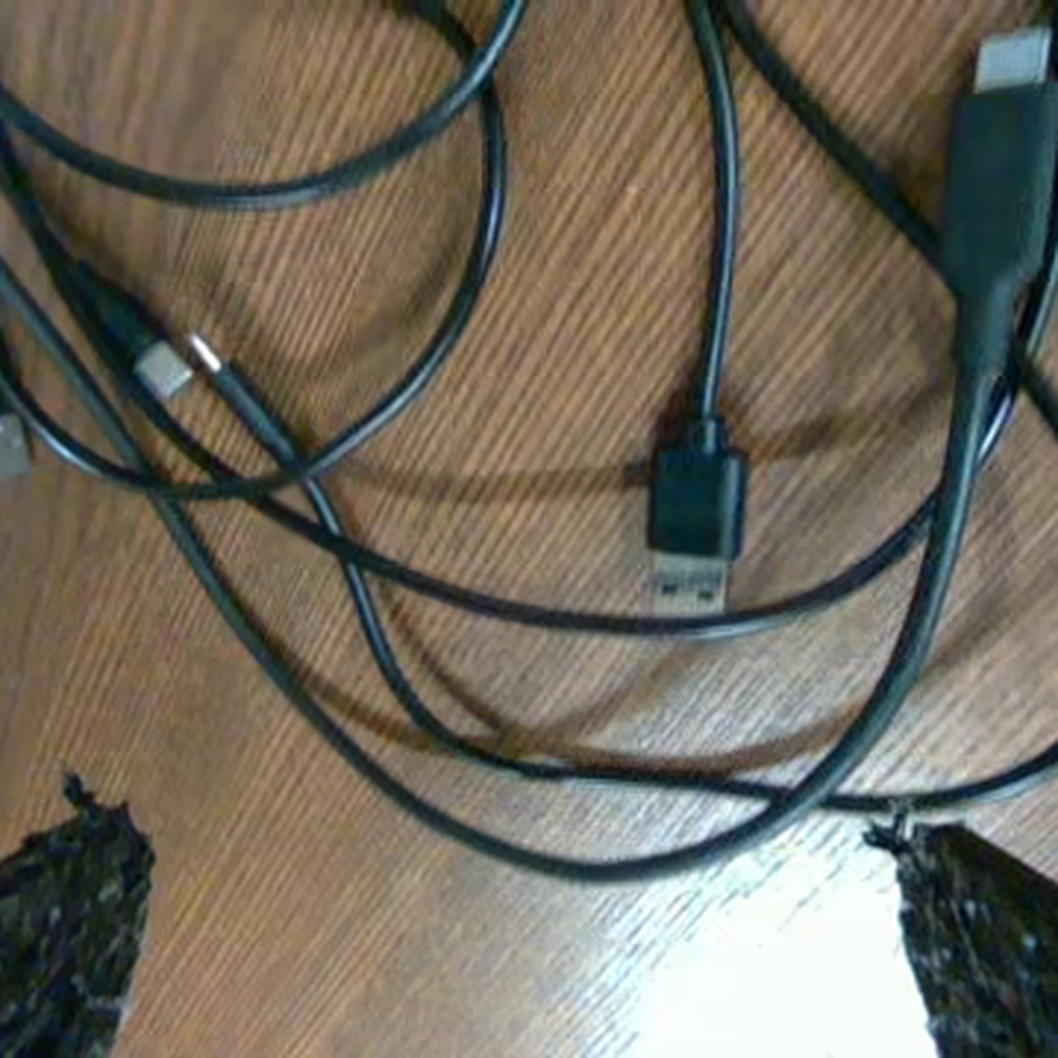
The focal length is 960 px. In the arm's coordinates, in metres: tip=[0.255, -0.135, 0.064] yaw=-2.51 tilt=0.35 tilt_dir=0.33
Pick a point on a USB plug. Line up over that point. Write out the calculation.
USB plug: pixel (697, 536)
Spot straight below the gripper: (673, 606)
Offset right in the image ≈ 0.004 m
Offset up in the image ≈ 0.013 m
Image right, in the arm's axes = (cos(yaw), sin(yaw)) = (cos(-2.51), sin(-2.51)) = (-0.807, -0.590)
Image up, in the arm's axes = (-sin(yaw), cos(yaw)) = (0.590, -0.807)
Move = offset right · image right + offset up · image up = 0.004 · (-0.807, -0.590) + 0.013 · (0.590, -0.807) = (0.004, -0.013) m
New position = tip + move = (0.255, -0.135) + (0.004, -0.013) = (0.259, -0.148) m
Length of the move = √(0.004² + (-0.013)²) = 0.014 m
Lined up to begin with (within 0.02 m)? 0.014 < 0.02, so yes
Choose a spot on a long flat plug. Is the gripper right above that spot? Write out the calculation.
Long flat plug: pixel (1009, 163)
Spot straight below the gripper: (673, 606)
Offset right in the image ≈ 0.039 m
Offset up in the image ≈ 0.067 m
Image right, in the arm's axes = (cos(yaw), sin(yaw)) = (cos(-2.51), sin(-2.51)) = (-0.807, -0.590)
Image up, in the arm's axes = (-sin(yaw), cos(yaw)) = (0.590, -0.807)
Move = offset right · image right + offset up · image up = 0.039 · (-0.807, -0.590) + 0.067 · (0.590, -0.807) = (0.008, -0.077) m
New position = tip + move = (0.255, -0.135) + (0.008, -0.077) = (0.263, -0.212) m
Length of the move = √(0.008² + (-0.077)²) = 0.077 m
Lined up (within 0.02 m)? 0.077 ≥ 0.02, so no
